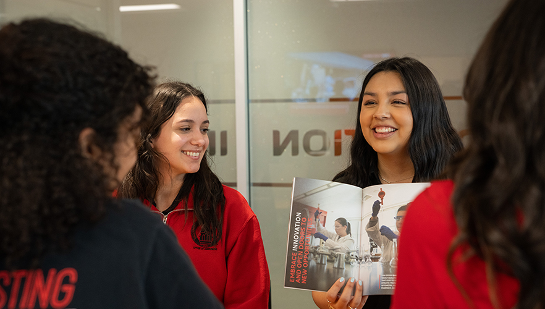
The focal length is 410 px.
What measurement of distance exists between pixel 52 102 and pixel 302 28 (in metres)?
2.25

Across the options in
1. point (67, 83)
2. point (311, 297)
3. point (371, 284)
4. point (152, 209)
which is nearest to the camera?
point (67, 83)

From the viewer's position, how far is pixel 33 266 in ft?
2.07

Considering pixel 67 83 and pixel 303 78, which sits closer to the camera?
pixel 67 83

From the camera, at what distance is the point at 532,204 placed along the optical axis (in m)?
0.51

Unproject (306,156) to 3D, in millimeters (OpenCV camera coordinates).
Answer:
(221, 14, 2715)

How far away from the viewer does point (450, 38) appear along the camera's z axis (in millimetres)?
2490

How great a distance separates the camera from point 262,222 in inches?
110

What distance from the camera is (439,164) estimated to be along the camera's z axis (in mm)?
1508

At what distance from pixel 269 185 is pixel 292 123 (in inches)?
17.5

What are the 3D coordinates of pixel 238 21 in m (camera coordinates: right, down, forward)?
(-0.22, -0.86, 2.69)

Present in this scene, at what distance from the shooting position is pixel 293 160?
108 inches

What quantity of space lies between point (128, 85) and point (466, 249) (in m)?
0.58

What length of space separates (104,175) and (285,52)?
2.17m

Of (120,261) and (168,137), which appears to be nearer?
(120,261)

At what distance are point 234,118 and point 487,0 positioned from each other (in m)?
1.71

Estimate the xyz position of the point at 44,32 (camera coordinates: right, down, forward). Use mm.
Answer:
(-349, -187, 633)

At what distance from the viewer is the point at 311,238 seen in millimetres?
1308

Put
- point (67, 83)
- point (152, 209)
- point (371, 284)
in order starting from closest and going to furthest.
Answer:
point (67, 83), point (371, 284), point (152, 209)

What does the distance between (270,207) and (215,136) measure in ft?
1.99

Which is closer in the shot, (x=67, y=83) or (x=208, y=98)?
(x=67, y=83)

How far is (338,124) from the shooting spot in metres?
2.66

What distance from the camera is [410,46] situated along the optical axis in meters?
2.53
